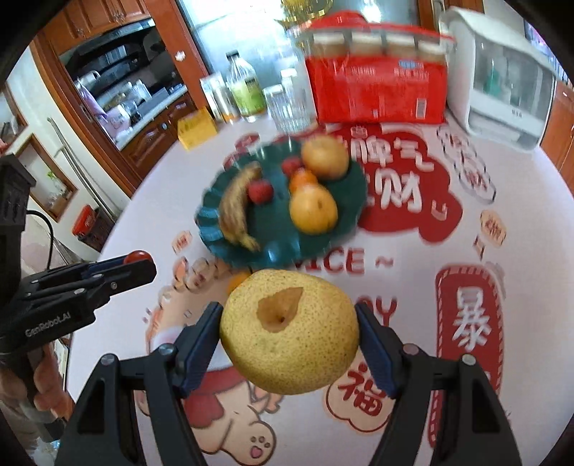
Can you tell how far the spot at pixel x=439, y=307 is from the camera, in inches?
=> 7.3
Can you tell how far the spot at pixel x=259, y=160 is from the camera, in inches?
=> 13.8
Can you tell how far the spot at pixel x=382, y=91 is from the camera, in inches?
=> 11.9
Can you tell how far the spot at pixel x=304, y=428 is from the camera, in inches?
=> 6.2
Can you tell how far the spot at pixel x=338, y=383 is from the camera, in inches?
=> 6.9
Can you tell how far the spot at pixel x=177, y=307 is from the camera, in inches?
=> 10.2
